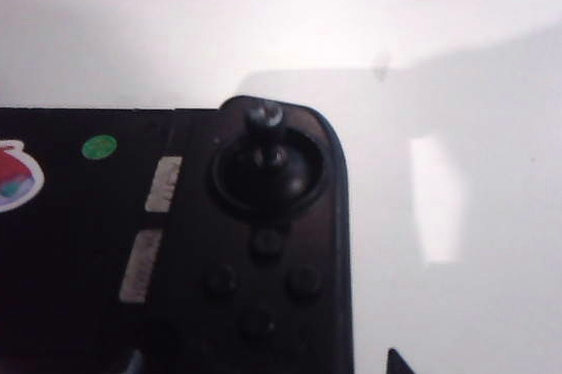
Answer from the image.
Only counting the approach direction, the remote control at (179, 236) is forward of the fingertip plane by 1.9 centimetres.
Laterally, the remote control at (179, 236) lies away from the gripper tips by 2.0 centimetres left.
